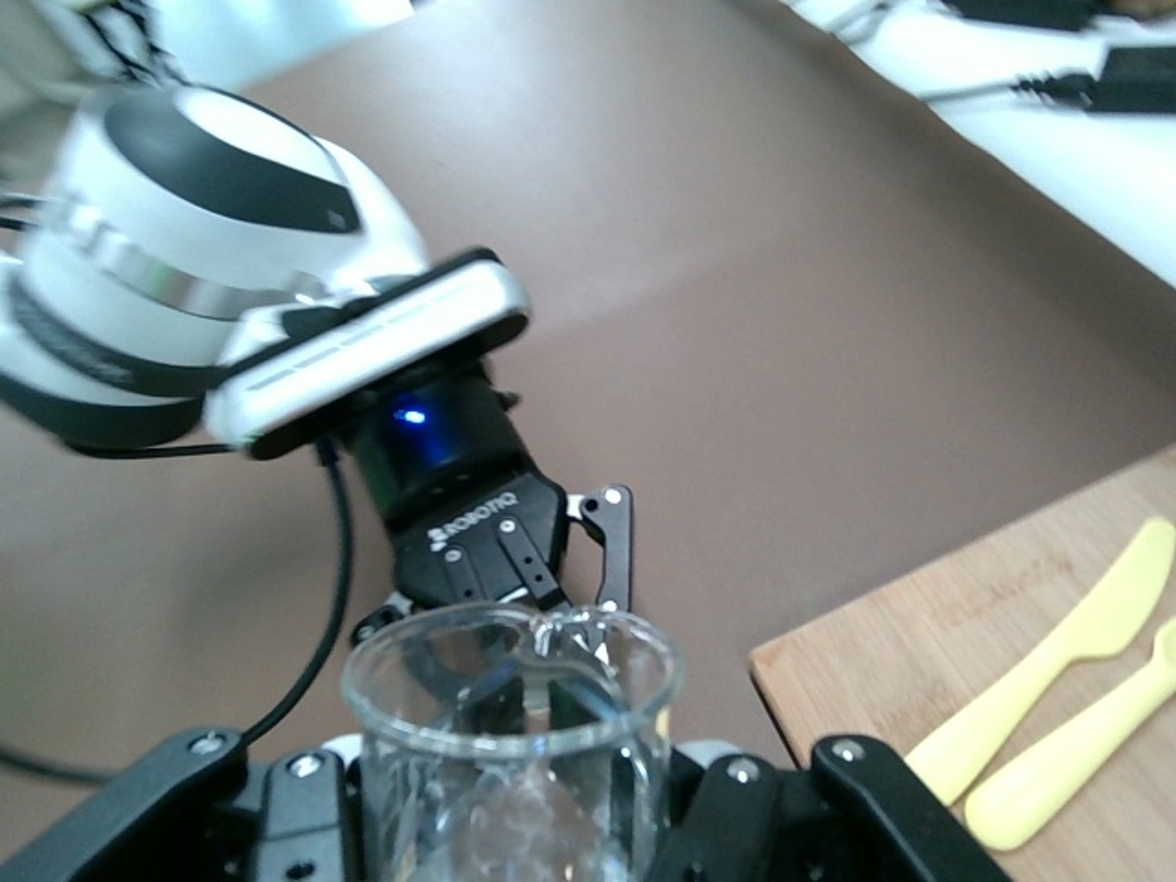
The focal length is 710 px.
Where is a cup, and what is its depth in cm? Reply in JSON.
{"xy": [517, 721], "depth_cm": 13.6}
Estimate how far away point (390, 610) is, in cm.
29.2
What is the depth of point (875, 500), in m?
0.384
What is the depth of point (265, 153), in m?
0.301
